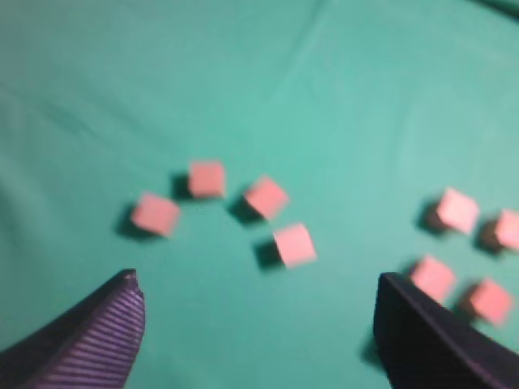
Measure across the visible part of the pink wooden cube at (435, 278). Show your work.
True span ≈ 3.5 cm
Opposite edges: (417, 266), (450, 289)
Span in pixels = sqrt((450 - 417)^2 + (289 - 266)^2) = 40 px
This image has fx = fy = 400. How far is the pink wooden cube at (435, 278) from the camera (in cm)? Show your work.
Depth = focal length * true span / span in pixels = 400 * 3.5 / 40 = 35.0 cm
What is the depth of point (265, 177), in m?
0.375
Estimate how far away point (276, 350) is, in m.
0.367
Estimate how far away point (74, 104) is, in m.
0.413
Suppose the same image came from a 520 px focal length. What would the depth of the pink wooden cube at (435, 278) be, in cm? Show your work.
Depth = focal length * true span / span in pixels = 520 * 3.5 / 40 = 45.5 cm
